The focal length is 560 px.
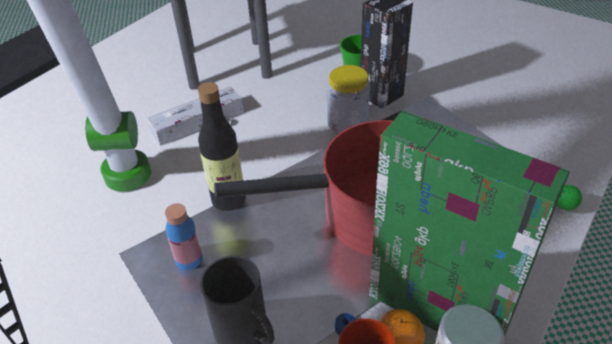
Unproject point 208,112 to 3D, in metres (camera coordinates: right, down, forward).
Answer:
(-0.143, -0.087, 0.832)

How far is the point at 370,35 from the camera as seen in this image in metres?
1.063

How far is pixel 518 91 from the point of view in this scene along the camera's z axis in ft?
3.855

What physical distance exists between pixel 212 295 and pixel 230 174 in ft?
0.690

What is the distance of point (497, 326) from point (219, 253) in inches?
17.02

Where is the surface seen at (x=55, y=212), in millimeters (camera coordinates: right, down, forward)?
(-428, 68, 974)

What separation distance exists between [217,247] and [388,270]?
0.948 ft

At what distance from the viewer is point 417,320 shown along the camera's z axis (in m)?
0.737

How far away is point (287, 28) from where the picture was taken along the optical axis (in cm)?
139.4

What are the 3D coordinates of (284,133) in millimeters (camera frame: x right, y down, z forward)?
(-43, -75, 1103)

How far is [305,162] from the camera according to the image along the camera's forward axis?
1037mm

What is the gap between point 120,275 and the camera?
873mm

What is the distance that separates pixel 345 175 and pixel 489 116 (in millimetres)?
347

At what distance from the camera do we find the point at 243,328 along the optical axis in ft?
2.413

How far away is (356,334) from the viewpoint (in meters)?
0.702

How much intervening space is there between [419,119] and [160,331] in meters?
0.467

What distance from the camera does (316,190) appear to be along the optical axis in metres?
0.986
